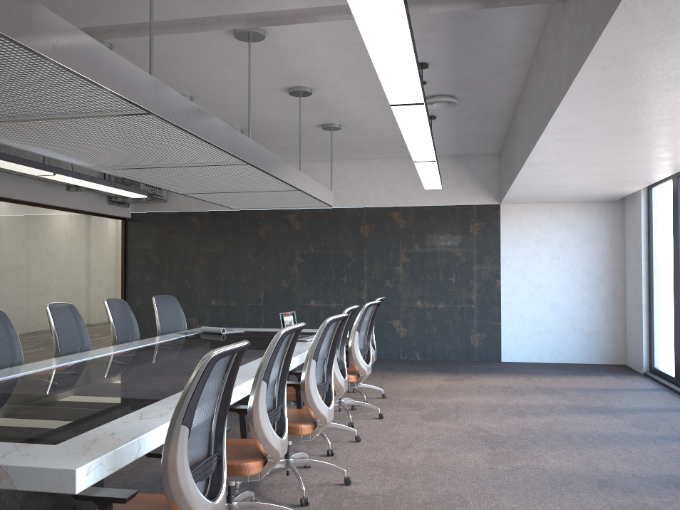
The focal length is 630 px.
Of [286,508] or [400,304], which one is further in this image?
[400,304]

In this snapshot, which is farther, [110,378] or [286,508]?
[110,378]

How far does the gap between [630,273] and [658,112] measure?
5.67m

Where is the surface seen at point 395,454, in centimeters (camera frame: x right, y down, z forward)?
(44, 157, 496)

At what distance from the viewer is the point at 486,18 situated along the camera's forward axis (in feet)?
15.8

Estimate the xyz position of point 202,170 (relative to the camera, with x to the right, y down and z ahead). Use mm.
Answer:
(-1177, -724, 5416)

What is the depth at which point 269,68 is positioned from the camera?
19.4ft

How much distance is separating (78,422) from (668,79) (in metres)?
3.65

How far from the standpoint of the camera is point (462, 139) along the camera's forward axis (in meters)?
9.11

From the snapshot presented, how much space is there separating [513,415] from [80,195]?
730cm

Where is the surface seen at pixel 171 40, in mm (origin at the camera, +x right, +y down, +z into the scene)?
(-1386, -1767, 5200)

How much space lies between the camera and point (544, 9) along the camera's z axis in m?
4.65

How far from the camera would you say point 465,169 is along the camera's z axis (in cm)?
1037

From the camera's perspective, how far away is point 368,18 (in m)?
2.54

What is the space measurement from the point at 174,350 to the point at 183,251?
19.4ft

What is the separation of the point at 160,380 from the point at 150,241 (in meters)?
7.74

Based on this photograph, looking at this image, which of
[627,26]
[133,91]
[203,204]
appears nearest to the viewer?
[627,26]

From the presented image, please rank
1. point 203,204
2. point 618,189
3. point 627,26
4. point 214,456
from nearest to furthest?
point 214,456, point 627,26, point 618,189, point 203,204

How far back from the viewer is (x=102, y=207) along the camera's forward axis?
10528 mm

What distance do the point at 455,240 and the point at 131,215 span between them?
19.0 feet

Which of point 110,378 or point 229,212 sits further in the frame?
point 229,212

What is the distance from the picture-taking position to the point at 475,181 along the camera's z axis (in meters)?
10.3

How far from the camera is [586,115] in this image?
14.8 ft
